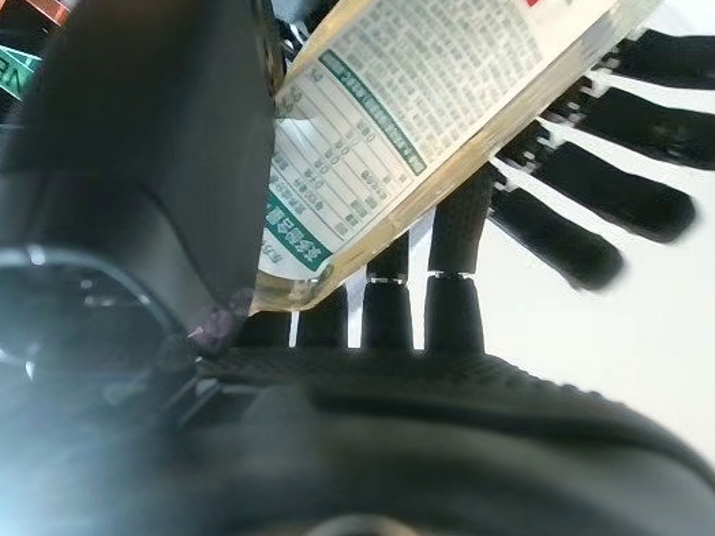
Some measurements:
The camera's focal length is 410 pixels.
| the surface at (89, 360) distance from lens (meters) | 0.048 |
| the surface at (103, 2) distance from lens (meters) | 0.053 |
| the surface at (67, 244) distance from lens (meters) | 0.040 |
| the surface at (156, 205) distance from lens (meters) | 0.045 |
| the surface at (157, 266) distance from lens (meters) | 0.045 |
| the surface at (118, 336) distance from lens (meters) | 0.047 |
